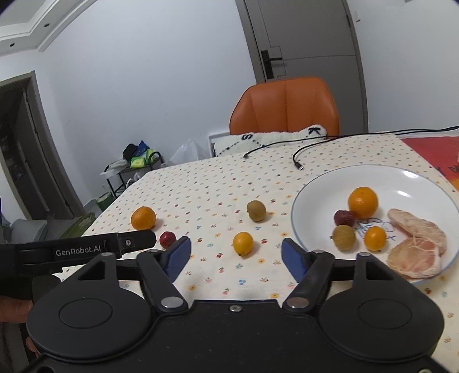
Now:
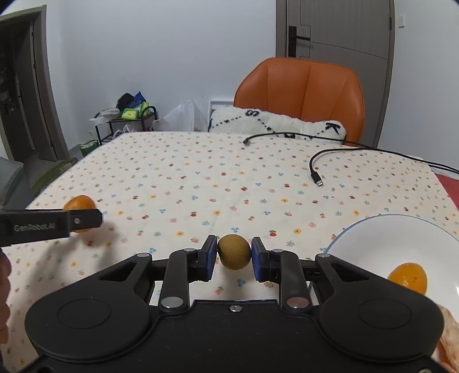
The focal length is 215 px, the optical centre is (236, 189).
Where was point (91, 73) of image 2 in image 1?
[92, 131]
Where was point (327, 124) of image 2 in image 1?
[309, 129]
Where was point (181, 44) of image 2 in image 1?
[170, 90]
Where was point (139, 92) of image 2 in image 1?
[142, 141]
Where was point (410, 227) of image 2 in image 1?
[362, 171]
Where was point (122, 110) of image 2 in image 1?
[129, 160]
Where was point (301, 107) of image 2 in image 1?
[286, 121]
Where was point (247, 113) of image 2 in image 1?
[242, 138]
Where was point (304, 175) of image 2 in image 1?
[290, 166]
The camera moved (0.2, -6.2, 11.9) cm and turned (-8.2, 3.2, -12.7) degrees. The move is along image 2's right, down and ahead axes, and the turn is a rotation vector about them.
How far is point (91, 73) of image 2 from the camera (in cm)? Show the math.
In image 1: (92, 131)
Lens distortion: too large to triangulate
Estimated depth ≈ 156.2 cm
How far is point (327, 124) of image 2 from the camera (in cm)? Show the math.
In image 1: (309, 129)
Lens distortion: too large to triangulate
Estimated depth ≈ 59.8 cm
